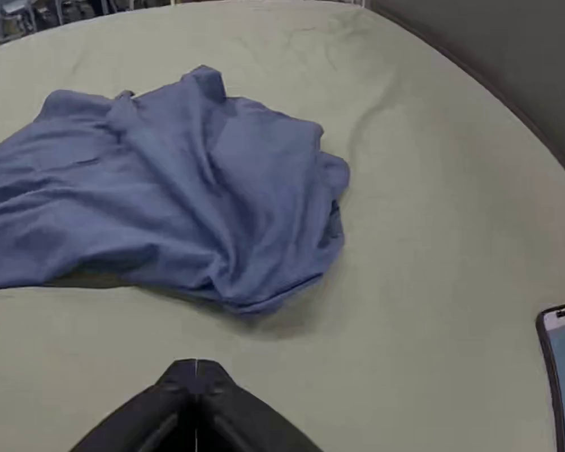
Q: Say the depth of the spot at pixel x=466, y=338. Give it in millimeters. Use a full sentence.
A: From where the picture was taken, the spot at pixel x=466, y=338 is about 250 millimeters away.
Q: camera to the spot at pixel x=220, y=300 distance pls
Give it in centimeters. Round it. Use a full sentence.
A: The spot at pixel x=220, y=300 is at a depth of 23 centimeters.
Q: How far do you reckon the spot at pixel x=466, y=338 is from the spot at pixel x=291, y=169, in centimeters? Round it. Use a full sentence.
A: distance from the spot at pixel x=466, y=338 to the spot at pixel x=291, y=169 is roughly 22 centimeters
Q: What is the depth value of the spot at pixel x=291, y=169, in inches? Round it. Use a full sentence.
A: The z-distance from the camera to the spot at pixel x=291, y=169 is 12 inches.
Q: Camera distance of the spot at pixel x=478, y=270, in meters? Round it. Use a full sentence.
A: Measured from the camera, the spot at pixel x=478, y=270 is 0.30 meters away.
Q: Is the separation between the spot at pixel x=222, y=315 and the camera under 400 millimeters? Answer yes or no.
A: yes
